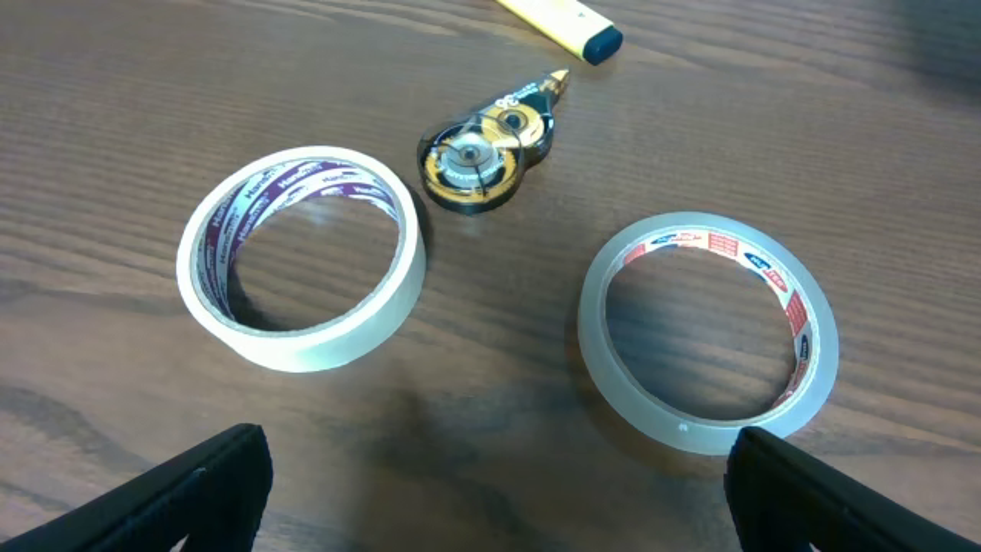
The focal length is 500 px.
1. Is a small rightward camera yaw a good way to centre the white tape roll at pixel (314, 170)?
no
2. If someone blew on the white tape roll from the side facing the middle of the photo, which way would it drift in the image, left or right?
left
